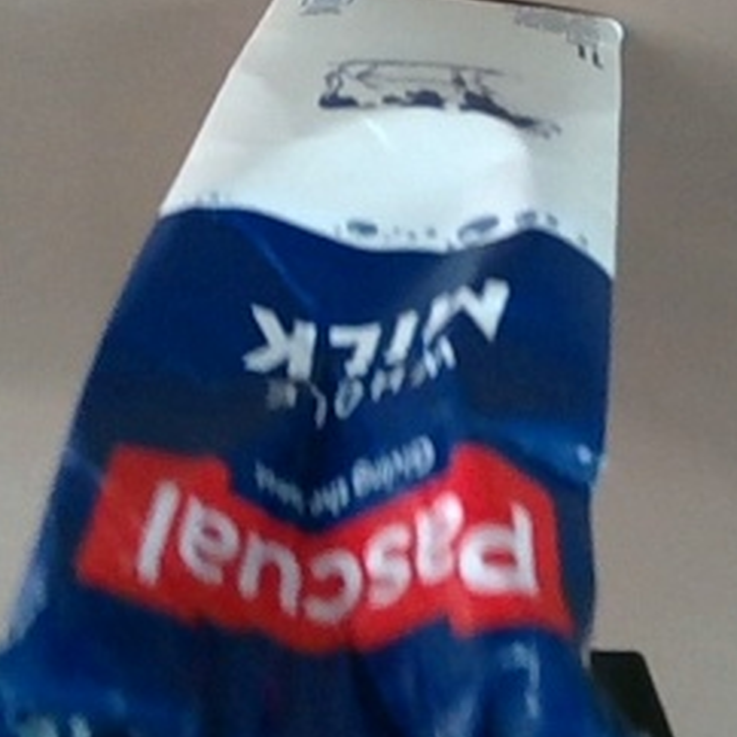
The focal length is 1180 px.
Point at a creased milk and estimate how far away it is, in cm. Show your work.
Pixel: (342, 424)
Edges: (53, 490), (595, 490)
Apparent span = 595 − 53 = 542 px
Physical span ≈ 5.5 cm
Distance = focal length × physical span / apparent span = 1180 × 5.5 / 542 = 12.0 cm
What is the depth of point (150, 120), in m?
0.270
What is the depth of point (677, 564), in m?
0.327
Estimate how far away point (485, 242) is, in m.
0.155
